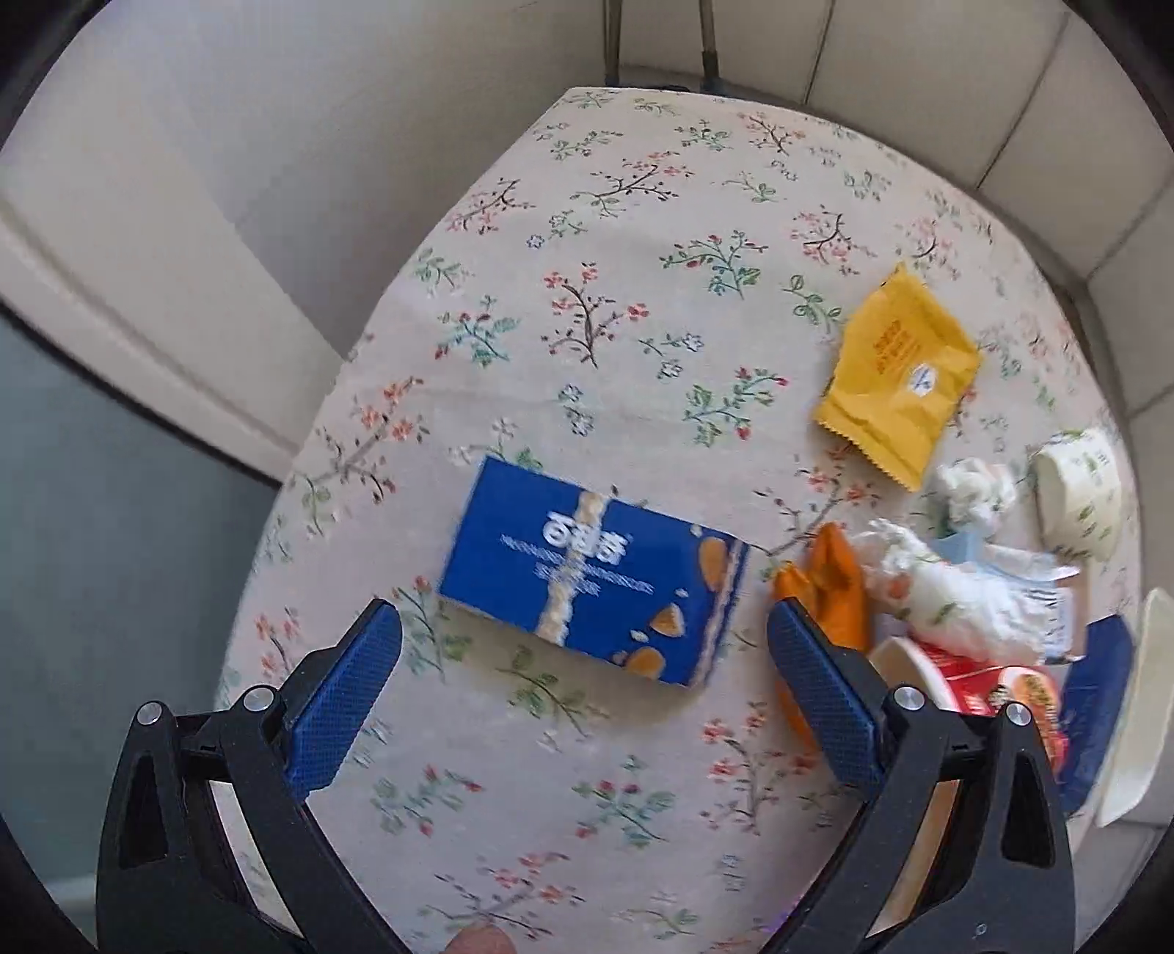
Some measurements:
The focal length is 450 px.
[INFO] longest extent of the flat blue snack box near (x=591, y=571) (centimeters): 10
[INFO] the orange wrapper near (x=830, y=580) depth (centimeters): 15
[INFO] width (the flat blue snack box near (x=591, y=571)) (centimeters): 5
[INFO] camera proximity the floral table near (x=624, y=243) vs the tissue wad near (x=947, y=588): tissue wad
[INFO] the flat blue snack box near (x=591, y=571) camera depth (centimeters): 15
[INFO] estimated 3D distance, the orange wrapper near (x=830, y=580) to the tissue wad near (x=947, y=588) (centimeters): 5
